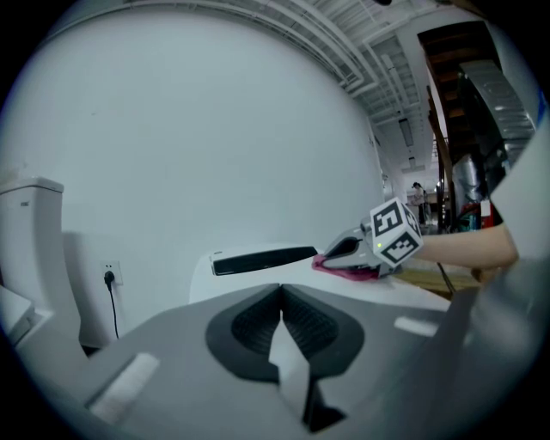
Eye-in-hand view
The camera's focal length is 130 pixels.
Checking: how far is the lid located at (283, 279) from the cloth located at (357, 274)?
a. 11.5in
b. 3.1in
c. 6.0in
c
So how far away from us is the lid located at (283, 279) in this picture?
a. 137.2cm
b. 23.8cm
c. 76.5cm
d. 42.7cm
b
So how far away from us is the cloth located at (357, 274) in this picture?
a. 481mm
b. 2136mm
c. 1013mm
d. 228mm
d
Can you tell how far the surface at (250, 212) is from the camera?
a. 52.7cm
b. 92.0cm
a
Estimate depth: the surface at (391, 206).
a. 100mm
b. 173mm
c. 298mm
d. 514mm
b
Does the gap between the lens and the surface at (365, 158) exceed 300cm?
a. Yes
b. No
b
